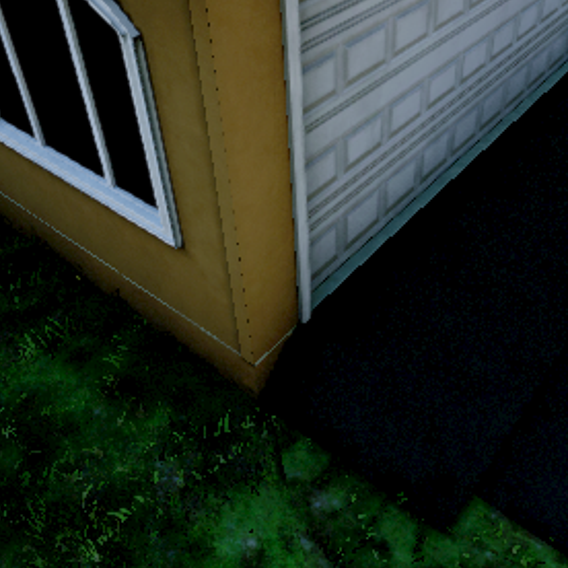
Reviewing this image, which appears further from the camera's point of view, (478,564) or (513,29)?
(513,29)

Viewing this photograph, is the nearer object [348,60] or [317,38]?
[317,38]

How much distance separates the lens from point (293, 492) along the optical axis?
13.0 feet

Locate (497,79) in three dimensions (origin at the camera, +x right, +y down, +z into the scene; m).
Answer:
(1.88, -1.81, 5.44)

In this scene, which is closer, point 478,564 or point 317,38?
point 317,38

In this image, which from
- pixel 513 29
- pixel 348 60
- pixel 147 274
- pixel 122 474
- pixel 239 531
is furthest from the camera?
pixel 513 29

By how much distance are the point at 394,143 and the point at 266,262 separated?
144 centimetres

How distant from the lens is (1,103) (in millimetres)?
4625

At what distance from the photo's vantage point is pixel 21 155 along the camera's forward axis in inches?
189

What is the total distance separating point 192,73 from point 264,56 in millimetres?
334

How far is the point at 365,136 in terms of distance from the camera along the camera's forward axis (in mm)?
4163

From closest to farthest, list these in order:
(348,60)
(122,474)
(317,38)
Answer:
1. (317,38)
2. (348,60)
3. (122,474)

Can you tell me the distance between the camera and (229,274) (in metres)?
3.74

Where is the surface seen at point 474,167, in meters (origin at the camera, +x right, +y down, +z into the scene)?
(1.66, -1.02, 5.46)

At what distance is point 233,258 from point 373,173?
1.41 m

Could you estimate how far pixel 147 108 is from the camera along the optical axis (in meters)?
3.23

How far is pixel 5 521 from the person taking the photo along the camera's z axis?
4033 millimetres

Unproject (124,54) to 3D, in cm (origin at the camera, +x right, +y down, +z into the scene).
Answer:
(-74, -110, 309)

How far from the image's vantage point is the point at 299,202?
3.66 metres

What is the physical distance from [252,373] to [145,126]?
1708 millimetres

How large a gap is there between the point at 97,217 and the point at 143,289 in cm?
58

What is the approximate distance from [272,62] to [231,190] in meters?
0.64

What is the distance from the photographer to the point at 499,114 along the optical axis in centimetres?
584
